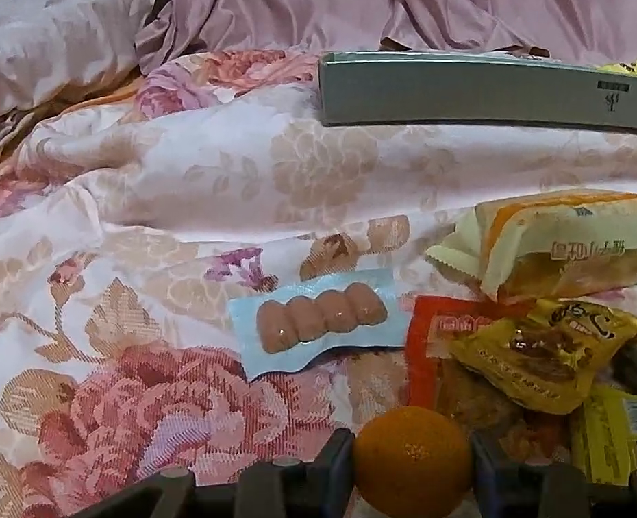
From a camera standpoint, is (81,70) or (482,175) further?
(81,70)

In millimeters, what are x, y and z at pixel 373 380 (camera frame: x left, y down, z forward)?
(-24, 54, 224)

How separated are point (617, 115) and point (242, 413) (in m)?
0.29

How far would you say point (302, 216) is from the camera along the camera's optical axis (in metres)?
0.32

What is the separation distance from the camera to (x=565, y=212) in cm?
24.1

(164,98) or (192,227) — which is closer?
(192,227)

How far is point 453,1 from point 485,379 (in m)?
0.84

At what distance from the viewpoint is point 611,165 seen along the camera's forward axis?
0.30 m

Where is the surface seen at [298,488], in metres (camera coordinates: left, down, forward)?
(0.005, 0.047, 0.100)

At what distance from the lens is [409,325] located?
0.25 m

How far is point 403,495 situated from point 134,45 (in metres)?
0.95

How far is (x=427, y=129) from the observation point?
0.30 m

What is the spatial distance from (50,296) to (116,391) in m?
0.07

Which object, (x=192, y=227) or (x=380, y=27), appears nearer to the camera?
(x=192, y=227)

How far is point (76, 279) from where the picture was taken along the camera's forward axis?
0.26 metres

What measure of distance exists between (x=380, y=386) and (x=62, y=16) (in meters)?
0.73

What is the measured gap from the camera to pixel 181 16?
910 mm

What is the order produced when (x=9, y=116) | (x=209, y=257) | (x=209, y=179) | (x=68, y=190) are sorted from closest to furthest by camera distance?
(x=209, y=257) → (x=209, y=179) → (x=68, y=190) → (x=9, y=116)

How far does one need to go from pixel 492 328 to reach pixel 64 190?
32.1 cm

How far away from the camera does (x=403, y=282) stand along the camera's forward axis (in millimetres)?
285

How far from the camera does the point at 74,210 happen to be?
351 mm

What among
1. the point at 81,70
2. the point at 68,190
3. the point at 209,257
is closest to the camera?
the point at 209,257

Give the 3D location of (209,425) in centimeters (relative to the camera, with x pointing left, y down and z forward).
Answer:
(4.8, 6.8, 20.5)
